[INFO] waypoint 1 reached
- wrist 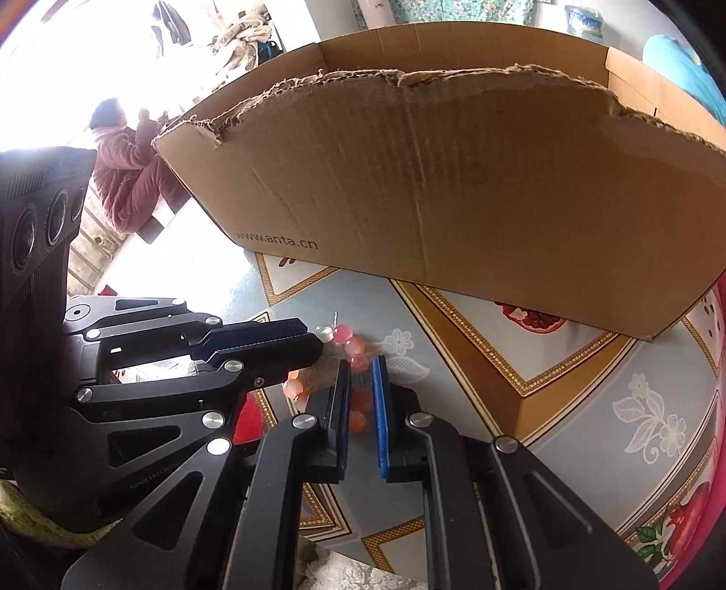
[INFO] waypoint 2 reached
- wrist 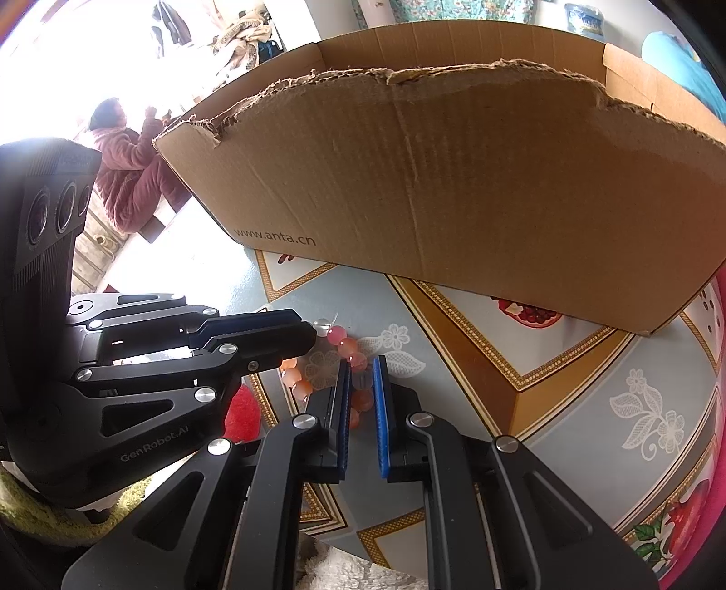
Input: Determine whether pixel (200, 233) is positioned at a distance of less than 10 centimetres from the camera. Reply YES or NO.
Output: NO
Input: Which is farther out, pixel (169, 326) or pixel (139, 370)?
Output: pixel (169, 326)
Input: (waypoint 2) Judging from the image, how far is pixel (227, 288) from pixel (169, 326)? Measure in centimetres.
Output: about 8 centimetres
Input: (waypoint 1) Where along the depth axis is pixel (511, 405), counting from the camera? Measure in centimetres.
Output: about 10 centimetres
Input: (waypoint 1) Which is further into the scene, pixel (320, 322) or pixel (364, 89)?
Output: pixel (320, 322)
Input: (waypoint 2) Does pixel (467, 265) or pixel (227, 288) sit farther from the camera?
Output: pixel (227, 288)
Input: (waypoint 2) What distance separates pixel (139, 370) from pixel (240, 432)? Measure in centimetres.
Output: about 7 centimetres
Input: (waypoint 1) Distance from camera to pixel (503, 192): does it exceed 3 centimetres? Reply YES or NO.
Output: YES
